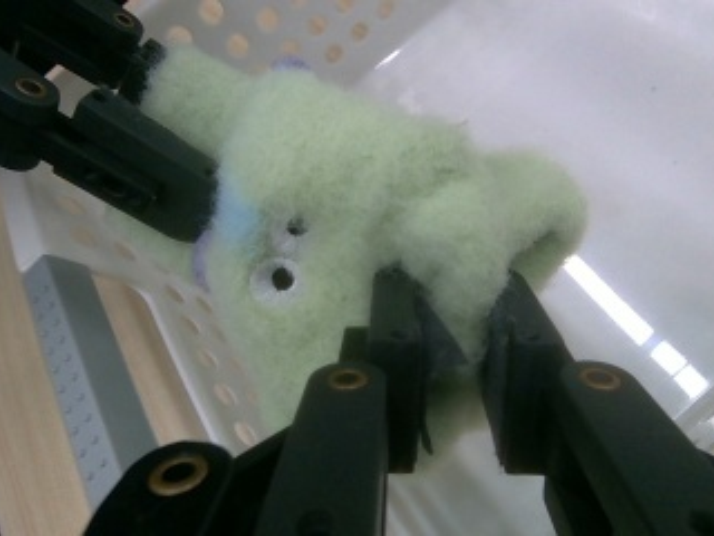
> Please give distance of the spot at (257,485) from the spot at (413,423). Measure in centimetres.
Roughly 2.5 centimetres
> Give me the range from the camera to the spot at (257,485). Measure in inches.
Roughly 2.4 inches
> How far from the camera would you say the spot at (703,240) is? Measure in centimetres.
Roughly 15.2 centimetres
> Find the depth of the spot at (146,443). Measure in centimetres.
Roughly 11.9 centimetres
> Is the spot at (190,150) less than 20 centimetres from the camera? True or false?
True
